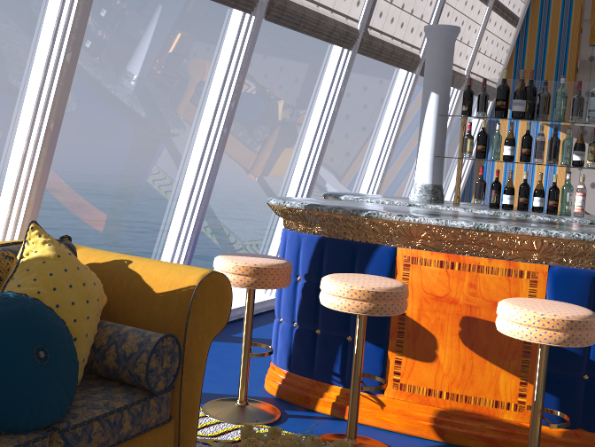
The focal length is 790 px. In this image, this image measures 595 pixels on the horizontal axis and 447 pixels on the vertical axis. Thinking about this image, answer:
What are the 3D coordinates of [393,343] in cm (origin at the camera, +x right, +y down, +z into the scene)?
(47, 59, 391)

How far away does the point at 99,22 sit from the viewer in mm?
23817

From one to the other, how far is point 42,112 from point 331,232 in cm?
155

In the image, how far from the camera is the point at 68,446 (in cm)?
244

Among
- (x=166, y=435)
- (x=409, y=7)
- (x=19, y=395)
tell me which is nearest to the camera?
(x=19, y=395)

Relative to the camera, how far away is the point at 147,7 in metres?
24.6

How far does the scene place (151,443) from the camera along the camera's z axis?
9.24ft

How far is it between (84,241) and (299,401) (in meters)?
21.7

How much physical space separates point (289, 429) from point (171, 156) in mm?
22402

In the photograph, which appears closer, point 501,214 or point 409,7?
point 501,214

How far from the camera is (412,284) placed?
152 inches

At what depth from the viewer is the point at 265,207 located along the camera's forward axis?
1100 inches

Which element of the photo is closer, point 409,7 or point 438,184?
point 438,184

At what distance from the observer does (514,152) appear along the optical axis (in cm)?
484

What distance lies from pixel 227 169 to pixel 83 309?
24266 mm

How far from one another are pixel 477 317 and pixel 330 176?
25476 millimetres

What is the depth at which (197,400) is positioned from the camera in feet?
9.90

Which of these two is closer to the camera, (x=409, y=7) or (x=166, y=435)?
(x=166, y=435)

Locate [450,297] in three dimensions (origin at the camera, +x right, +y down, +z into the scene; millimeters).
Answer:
(727, 351, 3796)

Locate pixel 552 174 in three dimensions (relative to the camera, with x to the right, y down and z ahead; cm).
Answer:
(157, -31, 491)

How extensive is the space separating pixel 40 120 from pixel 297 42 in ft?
80.1

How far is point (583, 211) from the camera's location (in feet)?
15.7

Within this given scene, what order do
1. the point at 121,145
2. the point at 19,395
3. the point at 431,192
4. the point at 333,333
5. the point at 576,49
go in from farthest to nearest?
the point at 121,145 > the point at 576,49 > the point at 431,192 > the point at 333,333 > the point at 19,395
